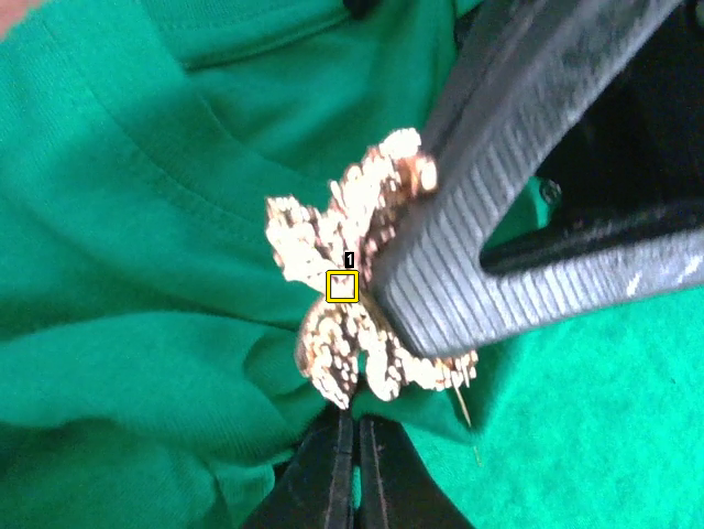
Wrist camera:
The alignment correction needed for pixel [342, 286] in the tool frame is 0.2 centimetres left and 4.3 centimetres up.
